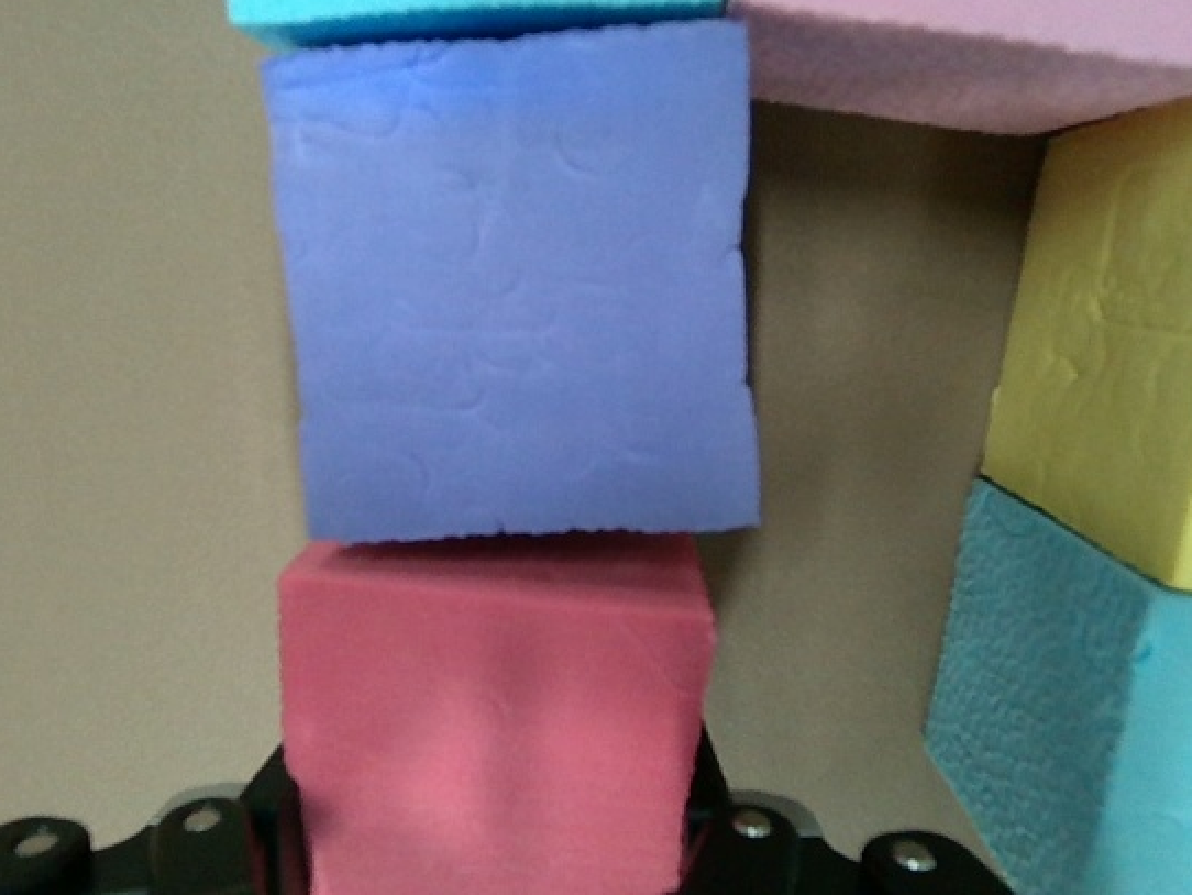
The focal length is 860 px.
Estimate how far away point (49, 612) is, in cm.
18.6
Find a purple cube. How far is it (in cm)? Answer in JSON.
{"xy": [517, 284], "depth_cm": 10.5}
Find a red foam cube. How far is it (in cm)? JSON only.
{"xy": [489, 757], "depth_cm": 12.0}
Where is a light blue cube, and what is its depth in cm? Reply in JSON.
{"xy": [1100, 757], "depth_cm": 11.7}
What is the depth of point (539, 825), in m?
0.12
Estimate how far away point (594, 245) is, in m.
0.10
